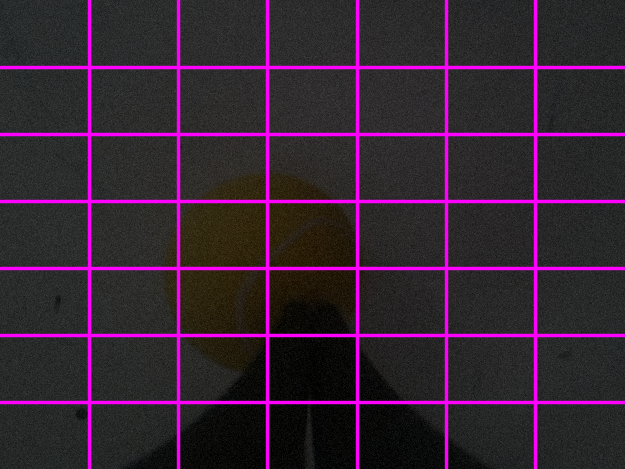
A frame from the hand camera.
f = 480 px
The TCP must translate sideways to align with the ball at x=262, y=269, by 1.2 cm to the left.
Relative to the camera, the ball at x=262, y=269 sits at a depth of 12.5 cm.
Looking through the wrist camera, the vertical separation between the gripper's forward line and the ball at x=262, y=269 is 1.4 cm up.
